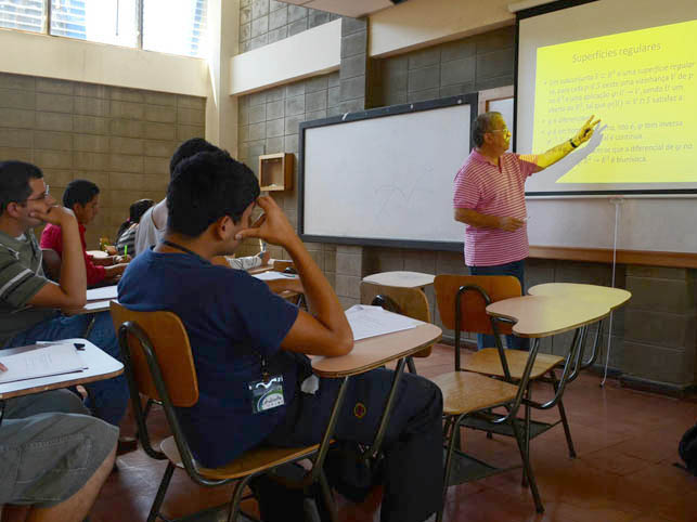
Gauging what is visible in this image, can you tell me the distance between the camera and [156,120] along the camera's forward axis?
7.54 meters

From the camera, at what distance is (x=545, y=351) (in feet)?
14.1

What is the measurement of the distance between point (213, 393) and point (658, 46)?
11.0 ft

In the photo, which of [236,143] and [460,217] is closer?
[460,217]

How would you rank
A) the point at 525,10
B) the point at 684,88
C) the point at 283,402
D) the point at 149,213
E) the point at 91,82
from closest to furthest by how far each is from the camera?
the point at 283,402 → the point at 149,213 → the point at 684,88 → the point at 525,10 → the point at 91,82

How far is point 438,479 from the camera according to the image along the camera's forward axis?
165 centimetres

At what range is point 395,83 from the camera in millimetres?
5486

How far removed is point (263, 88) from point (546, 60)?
157 inches

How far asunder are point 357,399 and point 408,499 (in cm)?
30

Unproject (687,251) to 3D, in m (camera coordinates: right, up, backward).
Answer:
(1.92, 0.05, -3.52)

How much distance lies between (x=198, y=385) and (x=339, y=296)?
180 inches

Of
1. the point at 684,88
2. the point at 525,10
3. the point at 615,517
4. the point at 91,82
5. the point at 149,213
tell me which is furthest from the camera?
the point at 91,82

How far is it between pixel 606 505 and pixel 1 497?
6.23 feet

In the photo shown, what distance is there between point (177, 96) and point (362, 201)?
11.1 ft

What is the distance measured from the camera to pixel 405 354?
1449 millimetres

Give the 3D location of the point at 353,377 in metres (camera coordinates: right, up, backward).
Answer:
(0.01, -0.29, -1.55)

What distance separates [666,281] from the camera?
3604 mm

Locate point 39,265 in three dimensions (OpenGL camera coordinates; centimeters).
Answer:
(-116, -2, -233)

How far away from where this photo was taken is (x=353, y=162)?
5715 millimetres

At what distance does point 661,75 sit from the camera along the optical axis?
353cm

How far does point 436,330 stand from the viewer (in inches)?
64.2

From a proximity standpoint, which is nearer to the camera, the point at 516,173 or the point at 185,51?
the point at 516,173

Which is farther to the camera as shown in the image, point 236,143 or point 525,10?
point 236,143
